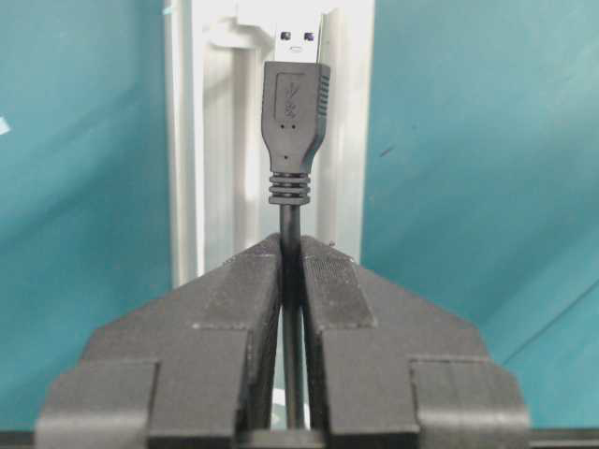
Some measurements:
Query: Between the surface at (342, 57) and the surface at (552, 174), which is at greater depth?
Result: The surface at (552, 174)
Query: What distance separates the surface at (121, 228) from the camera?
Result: About 193mm
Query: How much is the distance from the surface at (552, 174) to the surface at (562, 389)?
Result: About 126mm
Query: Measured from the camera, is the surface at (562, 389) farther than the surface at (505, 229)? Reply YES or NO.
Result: YES
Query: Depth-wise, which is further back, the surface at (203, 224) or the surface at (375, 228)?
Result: The surface at (375, 228)
